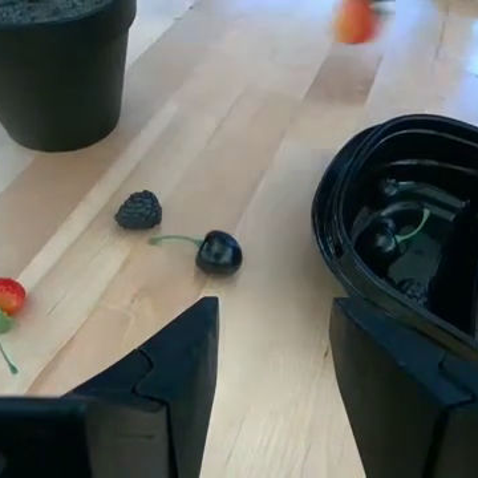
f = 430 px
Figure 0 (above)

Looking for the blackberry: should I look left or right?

left

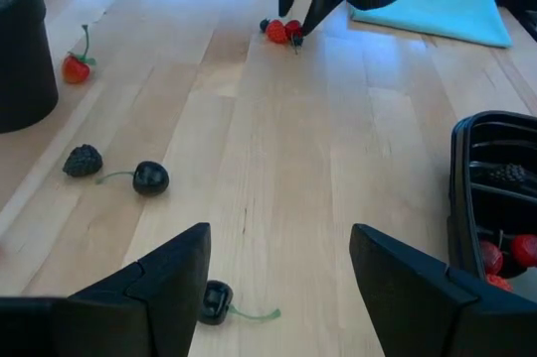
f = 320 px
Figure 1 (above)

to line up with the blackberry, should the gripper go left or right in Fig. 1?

left

